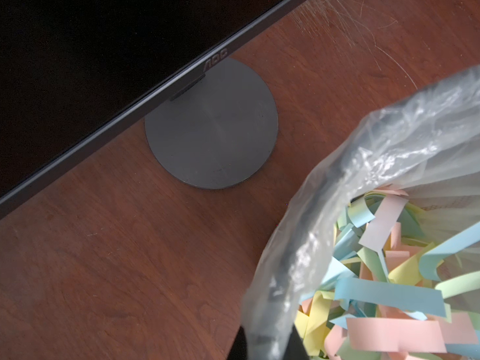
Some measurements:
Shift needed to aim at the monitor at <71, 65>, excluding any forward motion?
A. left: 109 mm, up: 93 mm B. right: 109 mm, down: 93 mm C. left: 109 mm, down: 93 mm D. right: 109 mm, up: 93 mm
A
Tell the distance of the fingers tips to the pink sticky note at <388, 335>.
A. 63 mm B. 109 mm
B
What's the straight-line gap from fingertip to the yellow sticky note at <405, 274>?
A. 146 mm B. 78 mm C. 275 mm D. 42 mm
A
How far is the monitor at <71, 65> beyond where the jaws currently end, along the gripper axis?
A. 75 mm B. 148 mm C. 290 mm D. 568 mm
A
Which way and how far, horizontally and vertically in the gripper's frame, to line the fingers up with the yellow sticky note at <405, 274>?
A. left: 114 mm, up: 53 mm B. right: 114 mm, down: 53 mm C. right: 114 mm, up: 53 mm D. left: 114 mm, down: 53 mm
B
